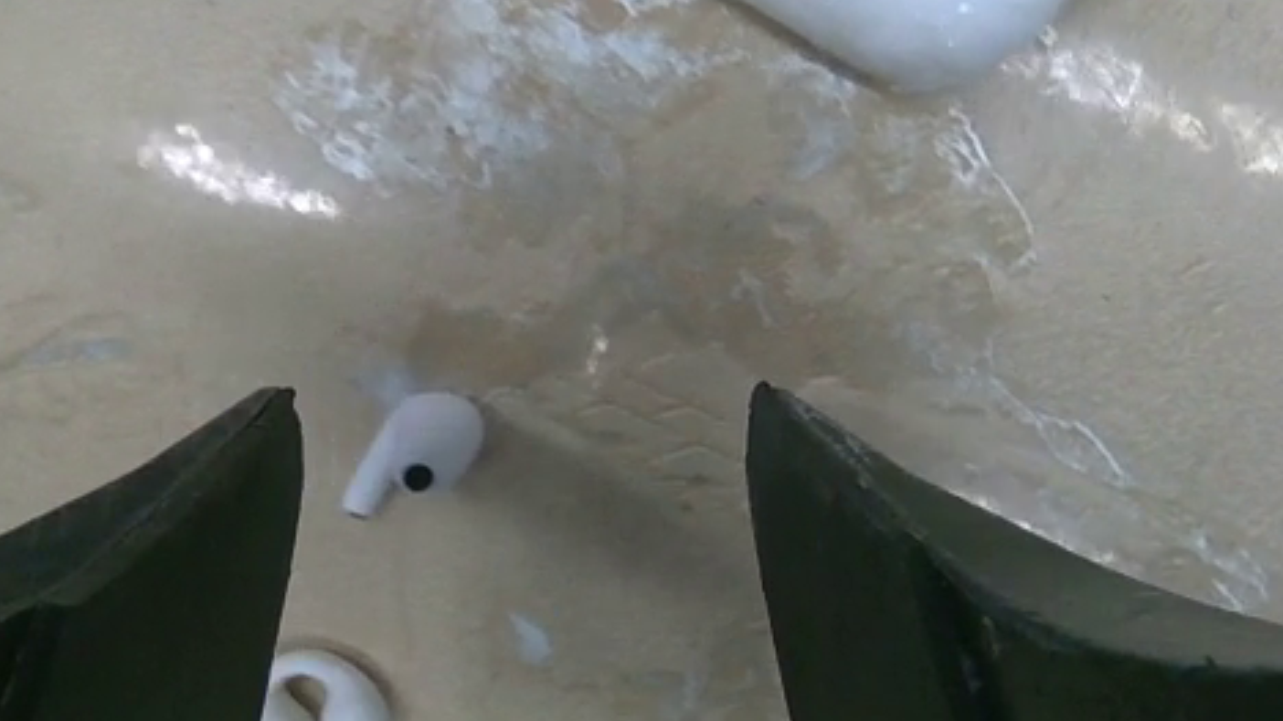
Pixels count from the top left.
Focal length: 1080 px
Input: From the image, estimate how long the earbud seen at (429, 442) really is. [cm]
Output: 3 cm
Input: What's the camera depth reading for the earbud seen at (429, 442)? [cm]
Output: 19 cm
